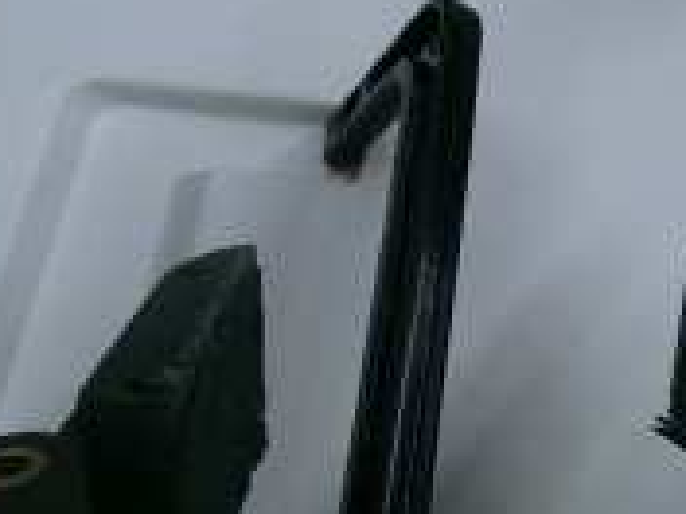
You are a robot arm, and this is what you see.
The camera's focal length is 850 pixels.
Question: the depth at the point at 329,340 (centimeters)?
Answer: The z-distance from the camera to the point at 329,340 is 14.9 cm.

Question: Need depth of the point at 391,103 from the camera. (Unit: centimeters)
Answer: The estimated depth of the point at 391,103 from the camera is 13.9 cm.

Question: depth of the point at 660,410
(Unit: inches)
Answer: The point at 660,410 appears at a camera distance of 5.7 in.

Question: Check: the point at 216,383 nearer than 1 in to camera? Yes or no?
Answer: no

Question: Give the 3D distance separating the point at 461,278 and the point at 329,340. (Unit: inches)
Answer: Between the point at 461,278 and the point at 329,340, the distance is 1.1 in.

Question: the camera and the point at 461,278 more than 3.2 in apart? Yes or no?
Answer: yes

